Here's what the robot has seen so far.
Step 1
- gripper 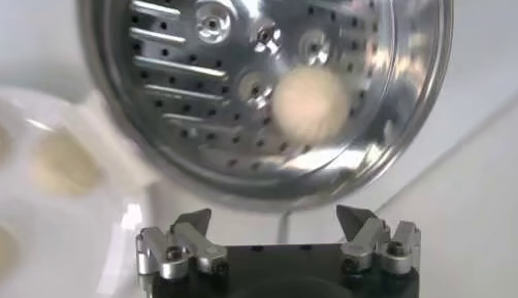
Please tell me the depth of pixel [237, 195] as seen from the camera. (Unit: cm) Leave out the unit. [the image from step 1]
27.2
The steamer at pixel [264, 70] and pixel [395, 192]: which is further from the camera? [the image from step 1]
pixel [395, 192]
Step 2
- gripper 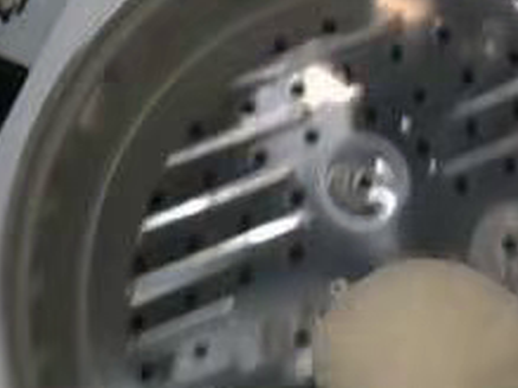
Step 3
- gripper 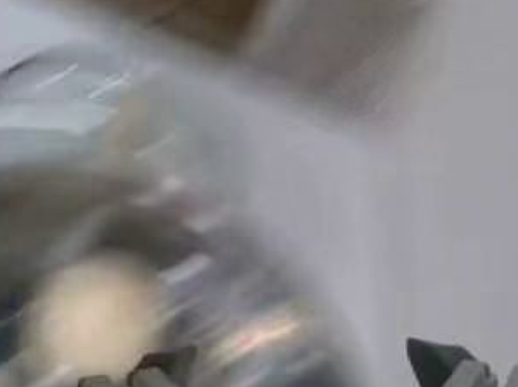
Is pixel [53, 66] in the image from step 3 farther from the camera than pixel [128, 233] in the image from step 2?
yes
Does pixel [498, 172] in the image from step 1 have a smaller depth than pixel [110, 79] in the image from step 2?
no
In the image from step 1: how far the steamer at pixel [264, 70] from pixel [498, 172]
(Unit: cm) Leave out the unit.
51.3
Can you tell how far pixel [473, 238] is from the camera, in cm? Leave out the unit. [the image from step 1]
60.3
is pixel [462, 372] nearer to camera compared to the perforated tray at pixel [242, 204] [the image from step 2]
yes
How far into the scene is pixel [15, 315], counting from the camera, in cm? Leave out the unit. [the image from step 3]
35.2
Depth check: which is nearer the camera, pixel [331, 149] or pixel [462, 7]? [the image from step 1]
pixel [331, 149]
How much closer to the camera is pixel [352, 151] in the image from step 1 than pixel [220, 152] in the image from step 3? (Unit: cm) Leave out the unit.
38.8
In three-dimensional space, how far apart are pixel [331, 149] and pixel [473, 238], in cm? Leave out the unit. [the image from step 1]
44.8
